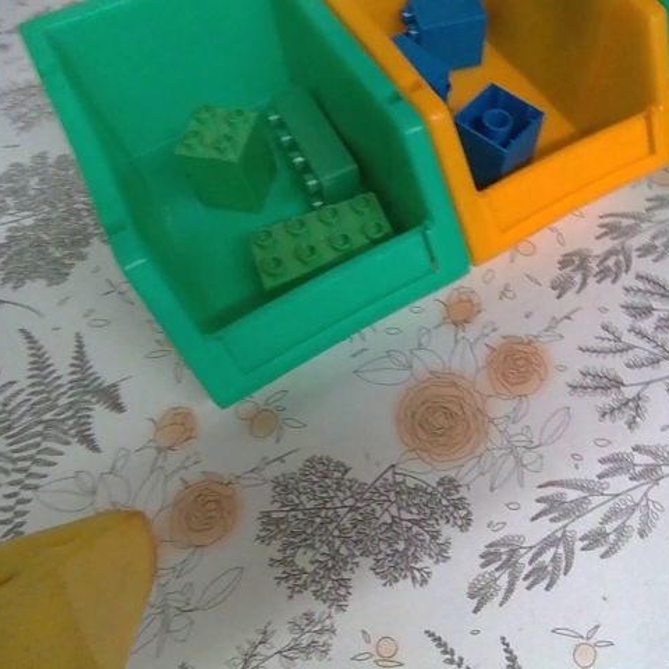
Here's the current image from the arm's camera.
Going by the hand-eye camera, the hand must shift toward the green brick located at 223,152 up.
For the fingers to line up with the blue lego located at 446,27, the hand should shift 16 millimetres right.
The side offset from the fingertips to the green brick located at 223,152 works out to 89 millimetres left.
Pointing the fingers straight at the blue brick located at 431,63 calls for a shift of 7 millimetres right and 76 millimetres up.
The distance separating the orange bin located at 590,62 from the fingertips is 261 millimetres.
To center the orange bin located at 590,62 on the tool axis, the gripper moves 86 millimetres right and 77 millimetres up.
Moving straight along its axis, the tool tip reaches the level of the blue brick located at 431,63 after 245 millimetres.
